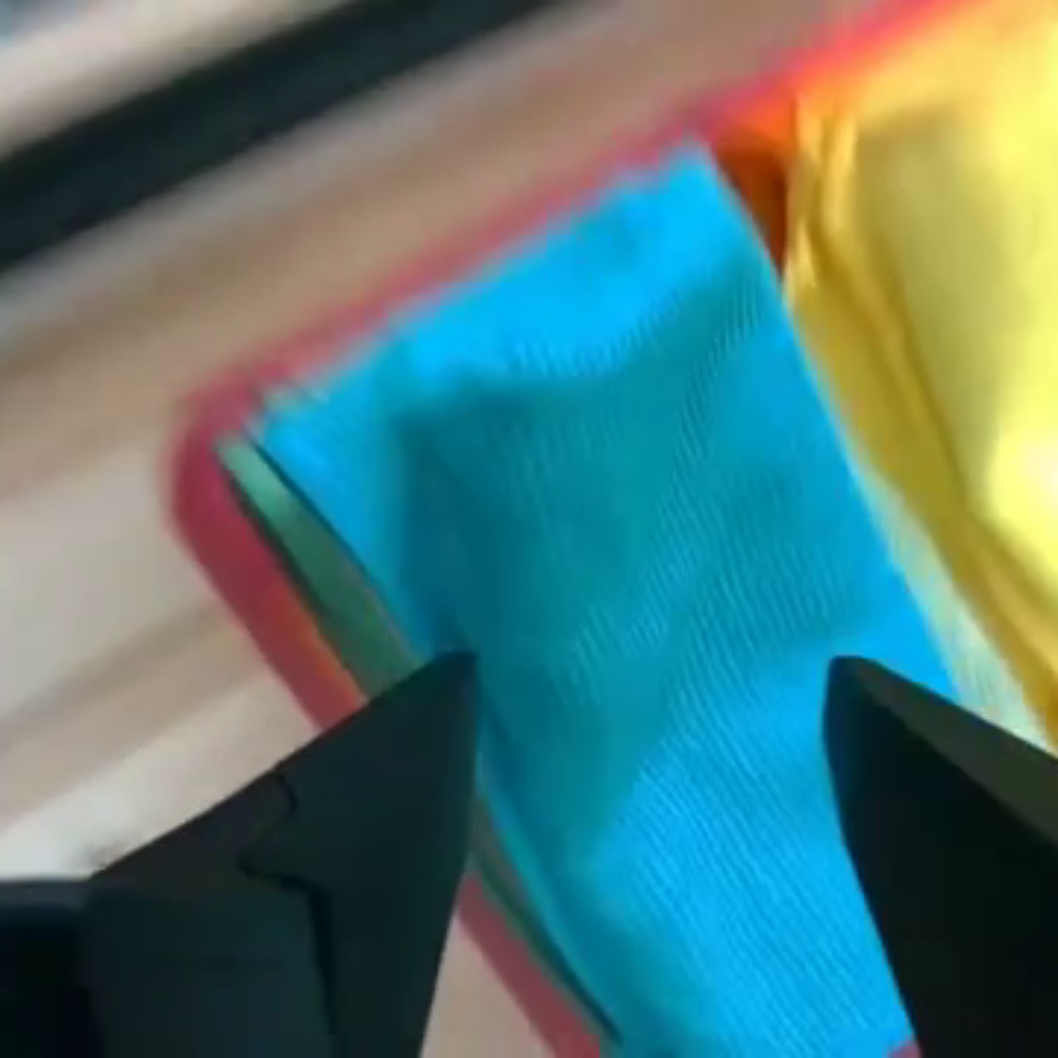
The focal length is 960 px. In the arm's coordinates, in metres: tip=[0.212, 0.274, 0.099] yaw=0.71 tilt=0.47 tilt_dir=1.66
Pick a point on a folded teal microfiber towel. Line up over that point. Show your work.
Folded teal microfiber towel: at (577, 559)
Going straight down, the gripper lands at: (567, 664)
Offset right in the picture ≈ 0.001 m
Offset up in the picture ≈ 0.016 m
Picture right, in the arm's axes = (cos(yaw), sin(yaw)) = (cos(0.71), sin(0.71)) = (0.758, 0.652)
Picture up, in the arm's axes = (-sin(yaw), cos(yaw)) = (-0.652, 0.758)
Move = offset right · picture right + offset up · picture up = 0.001 · (0.758, 0.652) + 0.016 · (-0.652, 0.758) = (-0.010, 0.013) m
Goal = tip + move = (0.212, 0.274) + (-0.010, 0.013) = (0.202, 0.287) m
Distance to move = √((-0.010)² + 0.013²) = 0.016 m
Already lined up (within 0.02 m)? 0.016 < 0.02, so yes
